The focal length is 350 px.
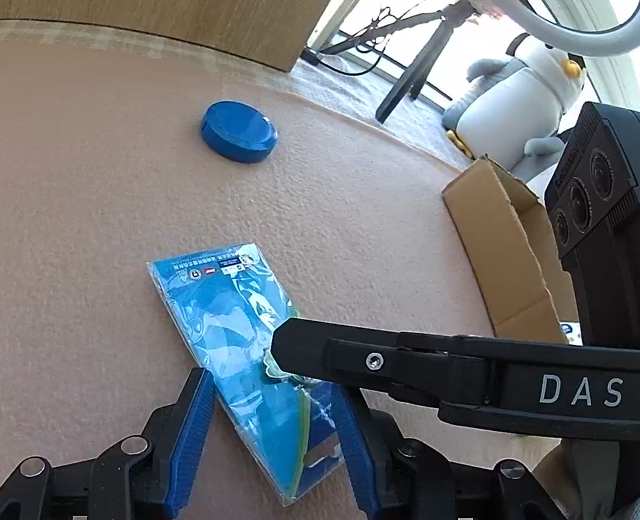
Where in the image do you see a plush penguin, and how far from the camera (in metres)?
[524,107], 0.432 metres

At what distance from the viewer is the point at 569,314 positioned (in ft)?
1.142

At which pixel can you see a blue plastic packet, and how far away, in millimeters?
(237, 353), 120 millimeters

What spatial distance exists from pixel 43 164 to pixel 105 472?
0.504 feet

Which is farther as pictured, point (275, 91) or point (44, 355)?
point (275, 91)

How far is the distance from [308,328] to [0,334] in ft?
0.379

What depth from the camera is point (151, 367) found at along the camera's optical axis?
121mm

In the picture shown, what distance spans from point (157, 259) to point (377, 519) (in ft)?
0.437

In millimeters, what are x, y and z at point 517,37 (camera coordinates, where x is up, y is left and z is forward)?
(356, -327, 417)

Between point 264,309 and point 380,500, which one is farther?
point 264,309

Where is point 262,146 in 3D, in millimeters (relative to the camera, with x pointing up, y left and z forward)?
(70, 34, 209)

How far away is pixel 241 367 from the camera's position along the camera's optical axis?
0.118m

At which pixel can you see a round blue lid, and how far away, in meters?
[240,131], 0.206 meters

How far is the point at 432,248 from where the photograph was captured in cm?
28.3

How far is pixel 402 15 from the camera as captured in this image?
35.9 centimetres

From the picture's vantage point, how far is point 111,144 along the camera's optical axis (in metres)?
0.161

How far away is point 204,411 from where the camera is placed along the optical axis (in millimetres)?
94

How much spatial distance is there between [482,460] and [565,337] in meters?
0.110

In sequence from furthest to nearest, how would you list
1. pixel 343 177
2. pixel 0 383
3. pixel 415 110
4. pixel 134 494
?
pixel 415 110
pixel 343 177
pixel 0 383
pixel 134 494

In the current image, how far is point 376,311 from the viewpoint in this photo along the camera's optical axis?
20.7 cm

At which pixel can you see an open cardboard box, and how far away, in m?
(507, 244), 0.276 m
